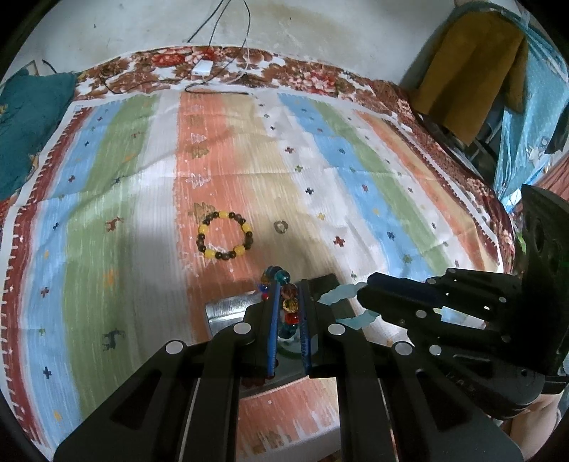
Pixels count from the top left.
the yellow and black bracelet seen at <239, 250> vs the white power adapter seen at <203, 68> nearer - the yellow and black bracelet
